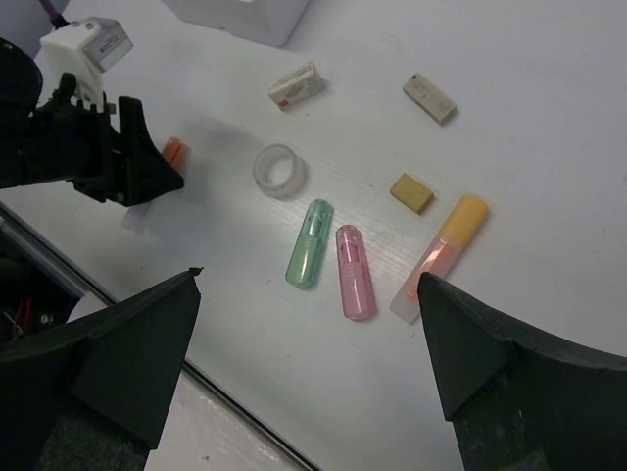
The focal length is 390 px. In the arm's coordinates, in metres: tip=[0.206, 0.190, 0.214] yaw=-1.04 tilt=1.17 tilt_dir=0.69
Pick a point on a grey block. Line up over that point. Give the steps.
Grey block: pixel (428, 97)
Spot straight below the gripper: (397, 315)
Error right in the picture ≈ 0.041 m
Error up in the picture ≈ 0.194 m
Picture right, in the arm's axes = (cos(yaw), sin(yaw)) = (cos(-1.04), sin(-1.04)) = (0.506, -0.862)
Picture up, in the arm's axes = (-sin(yaw), cos(yaw)) = (0.862, 0.506)
Move = error right × picture right + error up × picture up = 0.041 × (0.506, -0.862) + 0.194 × (0.862, 0.506) = (0.188, 0.063) m
New position = tip + move = (0.206, 0.190) + (0.188, 0.063) = (0.394, 0.253) m
Length of the move = √(0.188² + 0.063²) = 0.198 m
Lined up to begin with (within 0.02 m)? 0.198 ≥ 0.02, so no
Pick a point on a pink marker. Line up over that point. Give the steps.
Pink marker: pixel (355, 270)
Spot straight below the gripper: (397, 315)
Error right in the picture ≈ -0.033 m
Error up in the picture ≈ 0.038 m
Picture right, in the arm's axes = (cos(yaw), sin(yaw)) = (cos(-1.04), sin(-1.04)) = (0.506, -0.862)
Picture up, in the arm's axes = (-sin(yaw), cos(yaw)) = (0.862, 0.506)
Move = error right × picture right + error up × picture up = -0.033 × (0.506, -0.862) + 0.038 × (0.862, 0.506) = (0.016, 0.048) m
New position = tip + move = (0.206, 0.190) + (0.016, 0.048) = (0.222, 0.238) m
Length of the move = √(0.016² + 0.048²) = 0.051 m
Lined up to begin with (within 0.02 m)? 0.051 ≥ 0.02, so no
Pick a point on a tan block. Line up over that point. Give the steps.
Tan block: pixel (410, 191)
Spot straight below the gripper: (397, 315)
Error right in the picture ≈ 0.020 m
Error up in the picture ≈ 0.104 m
Picture right, in the arm's axes = (cos(yaw), sin(yaw)) = (cos(-1.04), sin(-1.04)) = (0.506, -0.862)
Picture up, in the arm's axes = (-sin(yaw), cos(yaw)) = (0.862, 0.506)
Move = error right × picture right + error up × picture up = 0.020 × (0.506, -0.862) + 0.104 × (0.862, 0.506) = (0.100, 0.035) m
New position = tip + move = (0.206, 0.190) + (0.100, 0.035) = (0.306, 0.225) m
Length of the move = √(0.100² + 0.035²) = 0.106 m
Lined up to begin with (within 0.02 m)? 0.106 ≥ 0.02, so no
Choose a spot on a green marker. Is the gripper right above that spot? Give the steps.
Green marker: pixel (308, 244)
Spot straight below the gripper: (397, 315)
Error right in the picture ≈ -0.077 m
Error up in the picture ≈ 0.064 m
Picture right, in the arm's axes = (cos(yaw), sin(yaw)) = (cos(-1.04), sin(-1.04)) = (0.506, -0.862)
Picture up, in the arm's axes = (-sin(yaw), cos(yaw)) = (0.862, 0.506)
Move = error right × picture right + error up × picture up = -0.077 × (0.506, -0.862) + 0.064 × (0.862, 0.506) = (0.016, 0.099) m
New position = tip + move = (0.206, 0.190) + (0.016, 0.099) = (0.222, 0.289) m
Length of the move = √(0.016² + 0.099²) = 0.100 m
Lined up (within 0.02 m)? 0.100 ≥ 0.02, so no
